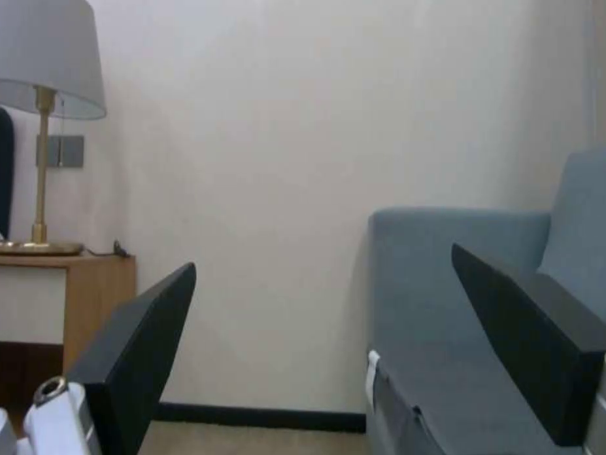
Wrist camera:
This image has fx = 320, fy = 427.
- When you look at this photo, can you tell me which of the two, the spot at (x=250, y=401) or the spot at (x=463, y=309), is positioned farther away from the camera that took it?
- the spot at (x=250, y=401)
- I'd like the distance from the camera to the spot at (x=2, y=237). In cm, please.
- 112.6 centimetres
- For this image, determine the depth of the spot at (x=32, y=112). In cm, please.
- 101.6 centimetres
